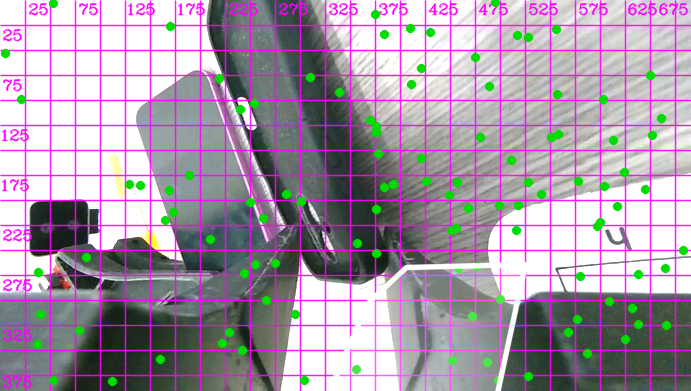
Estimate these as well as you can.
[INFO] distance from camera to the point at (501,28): 9.8 cm.
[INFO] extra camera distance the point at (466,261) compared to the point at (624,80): 4.7 cm.
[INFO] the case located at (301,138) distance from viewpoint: 15.8 cm.
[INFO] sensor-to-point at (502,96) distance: 10.3 cm.
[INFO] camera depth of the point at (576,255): 10.0 cm.
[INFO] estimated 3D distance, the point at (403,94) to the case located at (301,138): 5.2 cm.
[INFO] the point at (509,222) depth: 11.2 cm.
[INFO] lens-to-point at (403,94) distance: 12.8 cm.
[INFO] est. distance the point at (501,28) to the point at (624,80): 3.4 cm.
